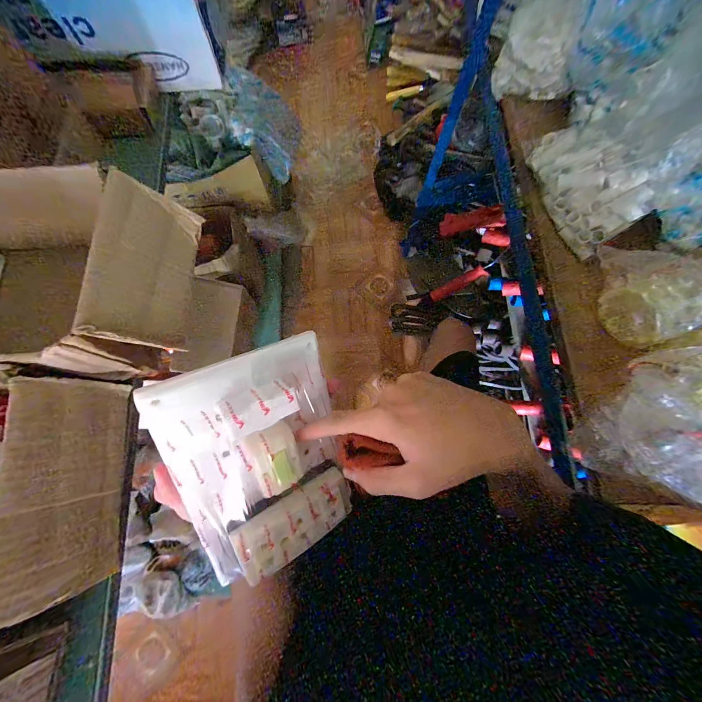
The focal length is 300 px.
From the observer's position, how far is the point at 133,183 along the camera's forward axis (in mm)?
341

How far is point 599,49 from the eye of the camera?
43.9cm

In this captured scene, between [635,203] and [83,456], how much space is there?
0.727m

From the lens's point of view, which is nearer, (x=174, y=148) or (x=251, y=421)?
(x=251, y=421)

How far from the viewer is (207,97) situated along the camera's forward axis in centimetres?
85.6

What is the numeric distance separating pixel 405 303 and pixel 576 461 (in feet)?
2.427

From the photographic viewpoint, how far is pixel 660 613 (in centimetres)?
23.5

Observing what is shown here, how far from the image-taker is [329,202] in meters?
1.438

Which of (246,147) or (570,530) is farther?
(246,147)

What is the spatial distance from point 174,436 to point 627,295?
1.758 feet

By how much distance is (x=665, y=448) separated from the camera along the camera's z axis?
326 millimetres

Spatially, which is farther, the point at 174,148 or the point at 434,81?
the point at 434,81

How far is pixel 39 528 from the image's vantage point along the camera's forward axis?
0.265m

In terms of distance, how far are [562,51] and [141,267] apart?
2.173 ft

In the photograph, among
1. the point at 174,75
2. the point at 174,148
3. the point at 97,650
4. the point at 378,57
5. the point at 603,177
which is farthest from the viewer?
the point at 378,57

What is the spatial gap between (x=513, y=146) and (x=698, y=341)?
0.517m

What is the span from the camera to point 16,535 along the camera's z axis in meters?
0.251

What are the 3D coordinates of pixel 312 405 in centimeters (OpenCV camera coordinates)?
(-3.3, 4.7, 26.0)

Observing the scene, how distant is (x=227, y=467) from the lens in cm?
21.9

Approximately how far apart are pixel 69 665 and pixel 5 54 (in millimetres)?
702

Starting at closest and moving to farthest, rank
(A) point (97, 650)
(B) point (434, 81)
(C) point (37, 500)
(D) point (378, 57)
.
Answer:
(C) point (37, 500) < (A) point (97, 650) < (B) point (434, 81) < (D) point (378, 57)

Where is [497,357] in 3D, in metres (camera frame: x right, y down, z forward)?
(0.425, 0.017, 0.874)

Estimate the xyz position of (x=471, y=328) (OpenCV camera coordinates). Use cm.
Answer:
(36.4, -6.9, 91.2)
